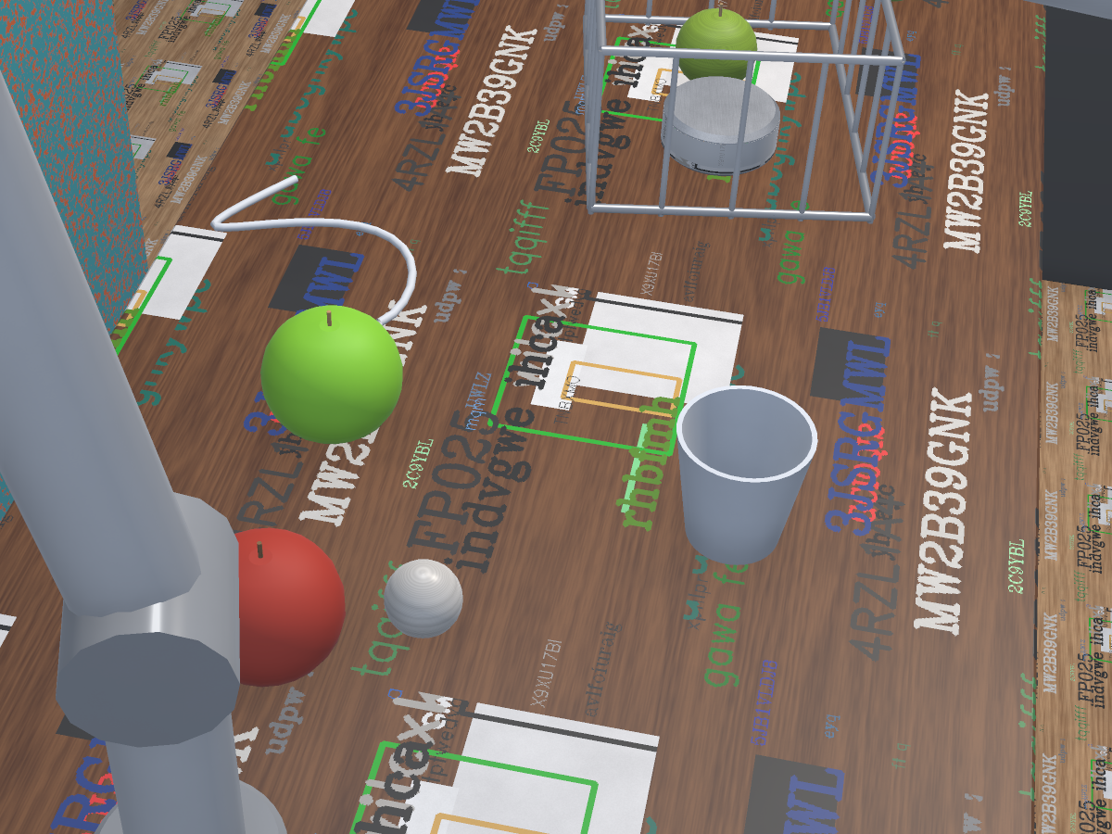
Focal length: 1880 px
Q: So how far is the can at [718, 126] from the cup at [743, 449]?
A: 13.2 inches
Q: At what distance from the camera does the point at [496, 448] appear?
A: 44.9 inches
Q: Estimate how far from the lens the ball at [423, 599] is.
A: 39.3 inches
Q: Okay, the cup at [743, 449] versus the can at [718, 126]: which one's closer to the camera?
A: The cup
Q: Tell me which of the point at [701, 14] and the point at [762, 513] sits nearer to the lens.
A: The point at [762, 513]
